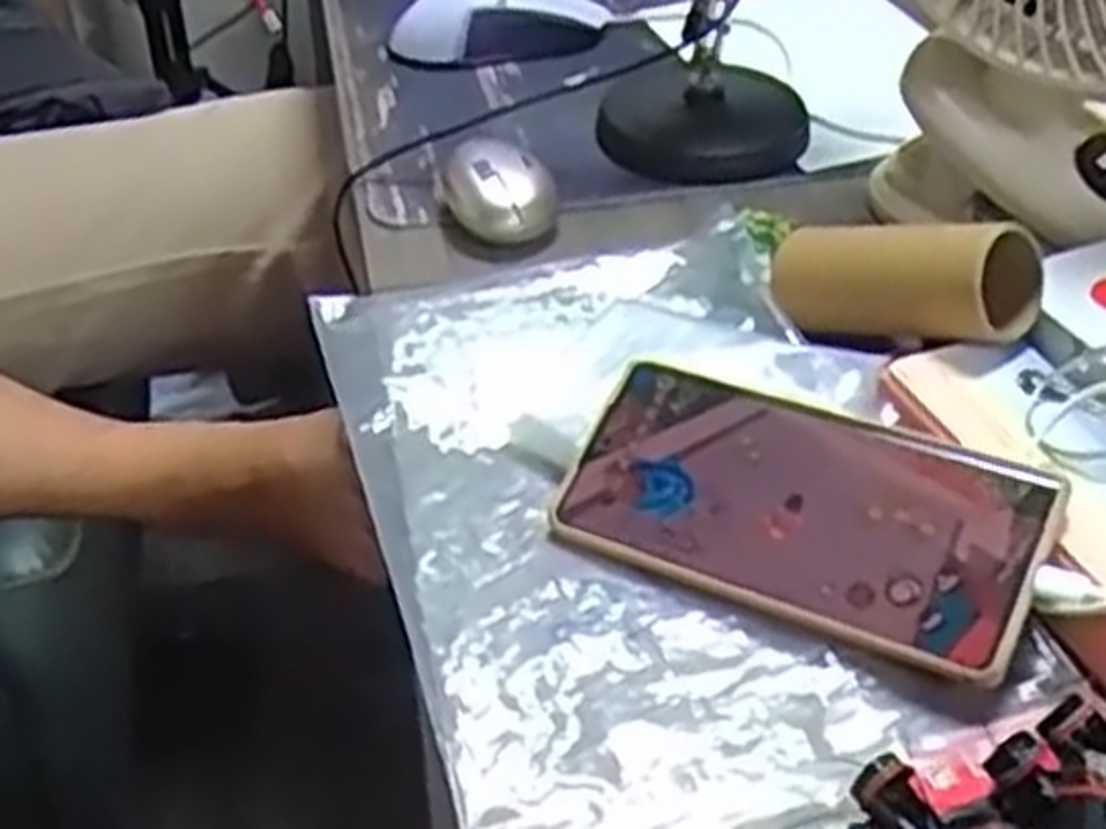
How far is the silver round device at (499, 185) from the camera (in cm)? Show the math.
Opposite edges: (440, 194), (558, 193)
Real span across the view ≈ 5.5 cm
Span in the image = √((558 - 440)² + (194 - 193)²) = 118 px
Focal length ≈ 1460 px
Distance = focal length × real span / span in the image = 1460 × 5.5 / 118 = 68.1 cm
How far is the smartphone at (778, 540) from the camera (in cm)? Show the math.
Opposite edges: (585, 443), (1032, 593)
Real span across the view ≈ 16.0 cm
Span in the image = √((1032 - 585)² + (593 - 443)²) = 471 px
Distance = focal length × real span / span in the image = 1460 × 16.0 / 471 = 49.6 cm
